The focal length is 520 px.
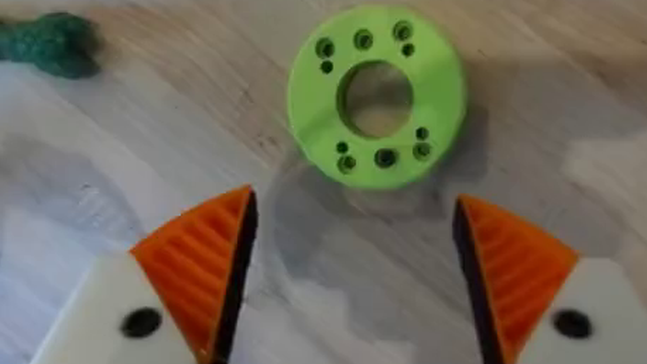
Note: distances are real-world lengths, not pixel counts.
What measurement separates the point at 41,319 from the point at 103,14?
0.19 meters

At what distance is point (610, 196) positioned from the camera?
0.26m

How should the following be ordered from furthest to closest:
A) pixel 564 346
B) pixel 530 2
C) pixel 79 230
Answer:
pixel 79 230 > pixel 530 2 > pixel 564 346

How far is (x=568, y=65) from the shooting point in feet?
0.85

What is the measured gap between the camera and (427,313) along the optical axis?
28.8 cm

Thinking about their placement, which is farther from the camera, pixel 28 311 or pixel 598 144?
pixel 28 311

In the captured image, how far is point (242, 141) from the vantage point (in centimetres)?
29.6

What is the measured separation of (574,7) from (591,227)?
11.3 cm

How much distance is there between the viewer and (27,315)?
336mm

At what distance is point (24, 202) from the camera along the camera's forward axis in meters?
0.33

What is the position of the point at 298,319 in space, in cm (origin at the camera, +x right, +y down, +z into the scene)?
(-1.4, 8.1, 30.3)

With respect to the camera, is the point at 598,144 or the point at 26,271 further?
the point at 26,271

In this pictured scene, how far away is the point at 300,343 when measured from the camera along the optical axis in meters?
0.30

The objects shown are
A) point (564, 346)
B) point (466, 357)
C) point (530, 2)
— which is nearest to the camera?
point (564, 346)

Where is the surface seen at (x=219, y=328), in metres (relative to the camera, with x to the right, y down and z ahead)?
(-0.030, 0.043, 0.151)

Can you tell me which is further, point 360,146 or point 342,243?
point 342,243

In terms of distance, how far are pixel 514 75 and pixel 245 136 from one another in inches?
5.85

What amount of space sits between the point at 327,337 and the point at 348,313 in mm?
20

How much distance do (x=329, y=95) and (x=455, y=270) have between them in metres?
0.12

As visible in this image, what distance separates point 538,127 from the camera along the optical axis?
266mm

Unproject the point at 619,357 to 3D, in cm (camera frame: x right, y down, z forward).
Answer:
(8.5, 5.1, 14.4)

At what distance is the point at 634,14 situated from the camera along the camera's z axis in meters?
0.25

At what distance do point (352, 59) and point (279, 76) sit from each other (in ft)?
0.16
